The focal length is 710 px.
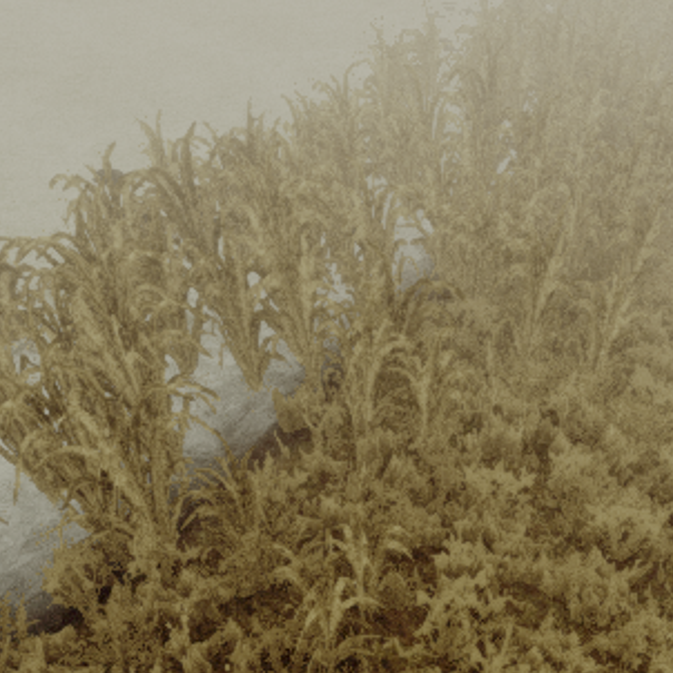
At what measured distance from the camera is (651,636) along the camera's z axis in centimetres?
453

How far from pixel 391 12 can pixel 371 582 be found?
62.2 ft

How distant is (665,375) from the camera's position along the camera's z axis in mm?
6583

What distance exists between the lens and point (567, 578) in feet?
16.4

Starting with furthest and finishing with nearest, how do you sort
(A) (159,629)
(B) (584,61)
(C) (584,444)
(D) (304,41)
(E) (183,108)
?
1. (D) (304,41)
2. (E) (183,108)
3. (B) (584,61)
4. (C) (584,444)
5. (A) (159,629)

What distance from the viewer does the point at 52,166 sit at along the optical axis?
41.4 ft

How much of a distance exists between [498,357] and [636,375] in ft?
4.61

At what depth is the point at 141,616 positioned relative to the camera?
4.87 meters

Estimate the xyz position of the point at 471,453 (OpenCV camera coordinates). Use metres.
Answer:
(1.20, 1.04, 6.09)

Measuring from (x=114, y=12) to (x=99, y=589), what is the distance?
17.4 meters

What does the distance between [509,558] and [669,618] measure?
4.09ft

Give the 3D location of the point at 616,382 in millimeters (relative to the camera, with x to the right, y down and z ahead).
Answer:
(2713, 446, 6517)

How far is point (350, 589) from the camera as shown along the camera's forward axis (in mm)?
4956

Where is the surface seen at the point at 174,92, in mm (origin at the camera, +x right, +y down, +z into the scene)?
(-2943, -4651, 15460)

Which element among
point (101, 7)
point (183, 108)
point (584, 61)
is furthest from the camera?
point (101, 7)

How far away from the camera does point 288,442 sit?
6.61 metres

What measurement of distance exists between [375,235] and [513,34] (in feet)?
23.5

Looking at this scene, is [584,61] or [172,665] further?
[584,61]

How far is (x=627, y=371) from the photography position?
710 centimetres

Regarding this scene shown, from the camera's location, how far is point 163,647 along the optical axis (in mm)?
5012

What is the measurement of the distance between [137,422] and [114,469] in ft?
1.26

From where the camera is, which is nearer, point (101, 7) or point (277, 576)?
point (277, 576)

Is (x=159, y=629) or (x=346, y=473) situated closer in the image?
(x=159, y=629)
